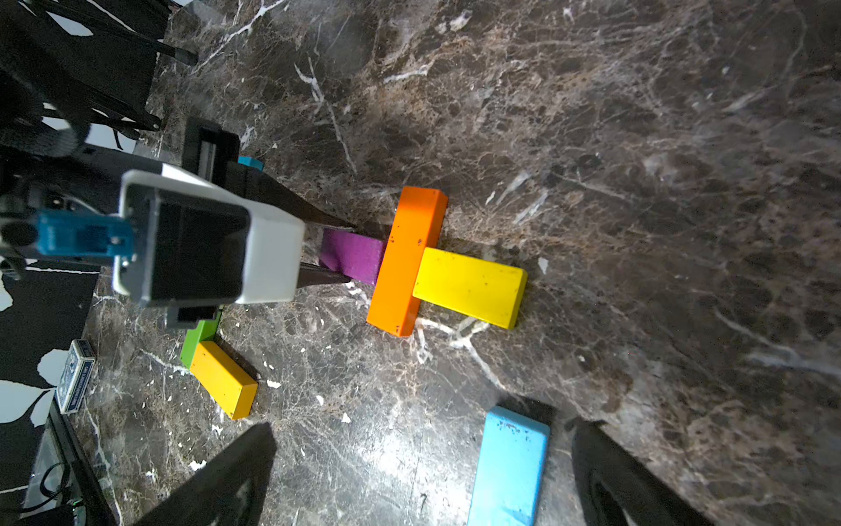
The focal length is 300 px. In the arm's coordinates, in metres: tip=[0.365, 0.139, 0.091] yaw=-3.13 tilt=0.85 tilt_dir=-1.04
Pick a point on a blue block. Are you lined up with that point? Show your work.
Blue block: pixel (509, 465)
Going straight down, the gripper lands at: (489, 402)
Gap right in the picture ≈ 0.012 m
Gap up in the picture ≈ -0.024 m
Picture right, in the arm's axes = (cos(yaw), sin(yaw)) = (cos(-3.13), sin(-3.13)) = (-1.000, -0.012)
Picture up, in the arm's axes = (-sin(yaw), cos(yaw)) = (0.012, -1.000)
Move = gap right × picture right + gap up × picture up = 0.012 × (-1.000, -0.012) + (-0.024) × (0.012, -1.000) = (-0.012, 0.024) m
Target = tip + move = (0.365, 0.139) + (-0.012, 0.024) = (0.353, 0.163) m
Length of the move = √((-0.012)² + 0.024²) = 0.027 m
Lined up (within 0.02 m)? 0.027 ≥ 0.02, so no
